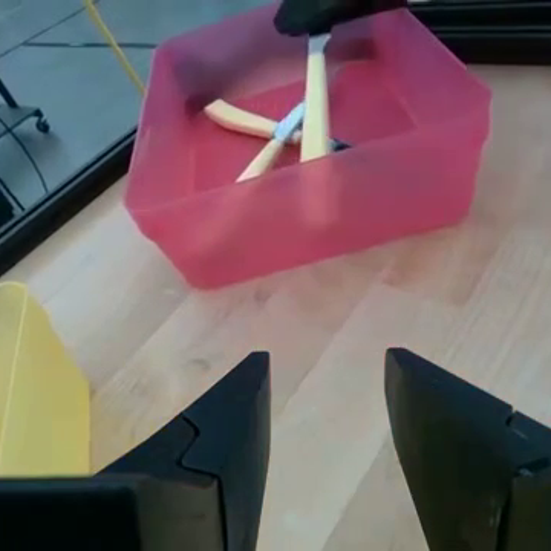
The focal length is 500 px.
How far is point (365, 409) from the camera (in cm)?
21.0
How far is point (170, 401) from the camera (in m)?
0.241
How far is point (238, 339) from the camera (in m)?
0.258
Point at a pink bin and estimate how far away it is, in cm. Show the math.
Position in the image: (303, 216)
Opposite edges: (128, 177), (483, 82)
Size in pixels = √((483 − 128)² + (177 − 82)²) = 367 px
Physical size ≈ 18.7 cm
Distance = focal length × physical size ÷ size in pixels = 500 × 18.7 ÷ 367 = 25.5 cm
